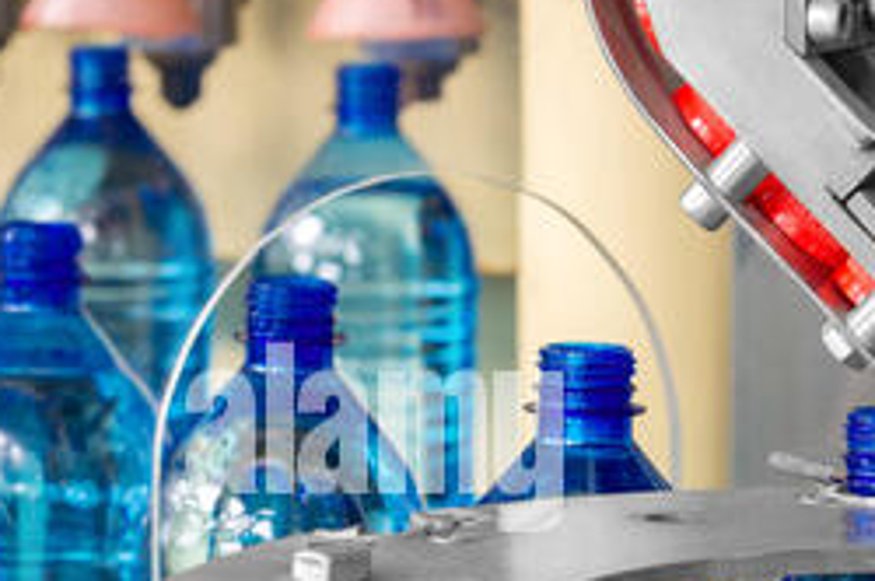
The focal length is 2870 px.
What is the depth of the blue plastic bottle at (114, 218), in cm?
278.9
